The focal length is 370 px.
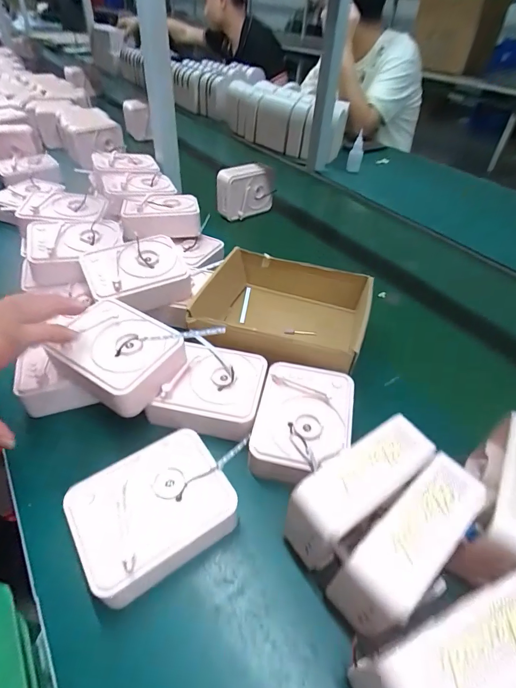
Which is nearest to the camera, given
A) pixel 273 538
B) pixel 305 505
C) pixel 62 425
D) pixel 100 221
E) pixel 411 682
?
pixel 411 682

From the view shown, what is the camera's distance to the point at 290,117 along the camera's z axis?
1107mm

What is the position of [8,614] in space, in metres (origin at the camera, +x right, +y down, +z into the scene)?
(-0.155, 0.168, 0.230)

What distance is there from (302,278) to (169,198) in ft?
0.885

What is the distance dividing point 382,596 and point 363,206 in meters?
0.885

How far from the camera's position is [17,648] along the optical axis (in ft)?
0.723

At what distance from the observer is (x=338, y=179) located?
104.7cm

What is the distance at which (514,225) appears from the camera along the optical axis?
1.024 metres

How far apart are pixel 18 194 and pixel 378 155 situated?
1003 mm

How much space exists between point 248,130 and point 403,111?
56.5cm

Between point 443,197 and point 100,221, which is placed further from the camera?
point 443,197

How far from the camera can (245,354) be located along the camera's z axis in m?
0.445

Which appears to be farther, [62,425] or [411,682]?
[62,425]

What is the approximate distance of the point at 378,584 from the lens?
0.762 feet

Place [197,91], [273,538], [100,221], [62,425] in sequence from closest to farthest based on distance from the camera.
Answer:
[273,538], [62,425], [100,221], [197,91]

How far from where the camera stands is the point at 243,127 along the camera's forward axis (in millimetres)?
1217

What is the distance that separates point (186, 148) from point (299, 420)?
106.3 cm

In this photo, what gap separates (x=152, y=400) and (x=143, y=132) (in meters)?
1.083

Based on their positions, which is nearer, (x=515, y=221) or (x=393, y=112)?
(x=515, y=221)

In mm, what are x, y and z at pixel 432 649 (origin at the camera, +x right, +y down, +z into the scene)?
(98, 172, 209)

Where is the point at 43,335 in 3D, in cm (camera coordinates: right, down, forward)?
(-18.5, -0.8, 31.7)

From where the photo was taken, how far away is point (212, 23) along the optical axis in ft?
5.867

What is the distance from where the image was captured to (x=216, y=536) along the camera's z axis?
32.8 centimetres
